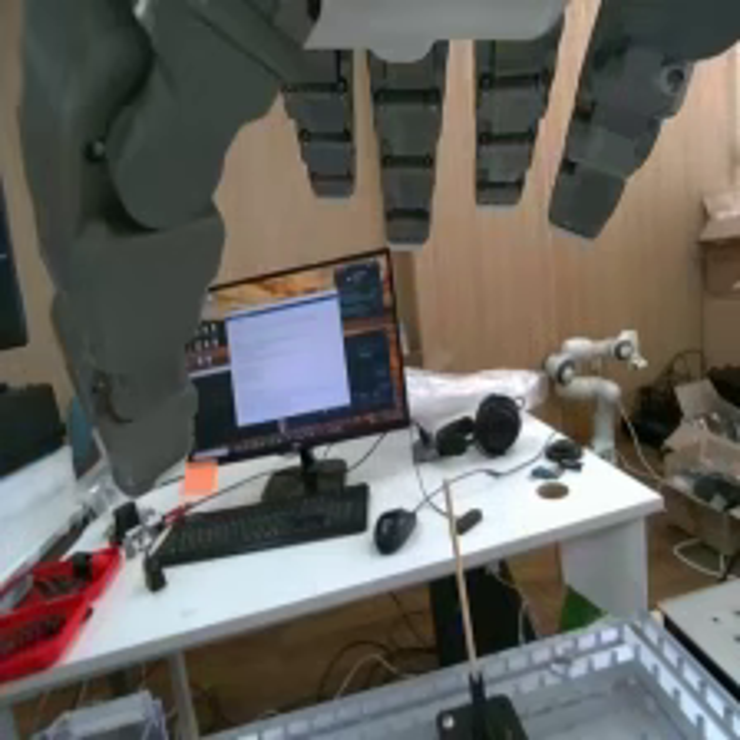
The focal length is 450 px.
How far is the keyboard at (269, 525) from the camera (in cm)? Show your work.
True size ≈ 42.3 cm
Opposite edges: (164, 544), (366, 508)
Apparent size = sqrt((366 - 164)^2 + (544 - 508)^2) = 205 px
Distance = focal length * true size / apparent size = 450 * 42.3 / 205 = 92.9 cm
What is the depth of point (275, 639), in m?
1.81
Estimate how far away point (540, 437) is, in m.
1.09
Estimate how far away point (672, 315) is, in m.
2.81
